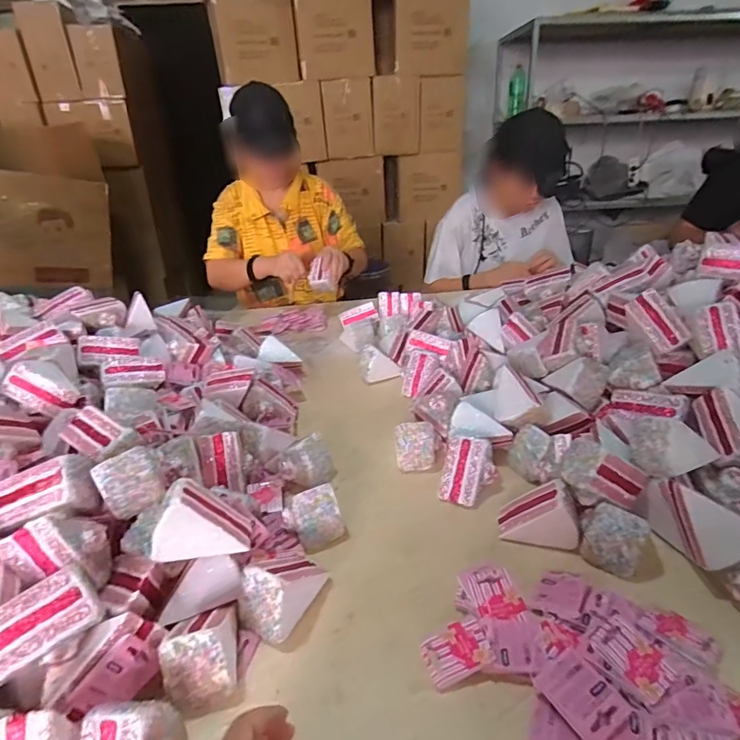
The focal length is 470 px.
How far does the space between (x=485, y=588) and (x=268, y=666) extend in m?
0.220

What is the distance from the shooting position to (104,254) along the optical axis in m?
2.273

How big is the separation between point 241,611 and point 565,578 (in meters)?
0.336

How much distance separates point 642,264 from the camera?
0.850m

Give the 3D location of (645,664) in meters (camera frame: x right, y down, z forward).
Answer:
(0.236, 0.252, 0.401)

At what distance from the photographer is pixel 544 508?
1.782ft

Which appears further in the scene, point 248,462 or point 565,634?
point 248,462

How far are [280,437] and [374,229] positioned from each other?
2.027 meters

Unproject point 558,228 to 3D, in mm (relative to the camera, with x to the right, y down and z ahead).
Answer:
(659, -496, 1638)

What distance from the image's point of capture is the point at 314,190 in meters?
1.460

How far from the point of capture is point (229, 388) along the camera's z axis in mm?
755

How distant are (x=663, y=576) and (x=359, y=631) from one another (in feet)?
1.110

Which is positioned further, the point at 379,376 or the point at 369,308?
the point at 369,308

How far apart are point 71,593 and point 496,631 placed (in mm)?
372

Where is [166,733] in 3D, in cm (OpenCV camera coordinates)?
(-15.3, 27.3, 35.0)

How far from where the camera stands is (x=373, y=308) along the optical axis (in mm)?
1108

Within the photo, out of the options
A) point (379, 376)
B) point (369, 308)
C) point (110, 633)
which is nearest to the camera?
point (110, 633)

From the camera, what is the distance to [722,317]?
69.0 centimetres

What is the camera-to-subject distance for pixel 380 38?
6.931ft

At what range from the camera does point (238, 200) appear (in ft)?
4.563

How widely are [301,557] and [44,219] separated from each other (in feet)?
7.417

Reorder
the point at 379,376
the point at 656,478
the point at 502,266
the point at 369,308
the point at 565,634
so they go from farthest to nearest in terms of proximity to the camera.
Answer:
the point at 502,266, the point at 369,308, the point at 379,376, the point at 656,478, the point at 565,634

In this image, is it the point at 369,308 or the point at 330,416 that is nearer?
the point at 330,416
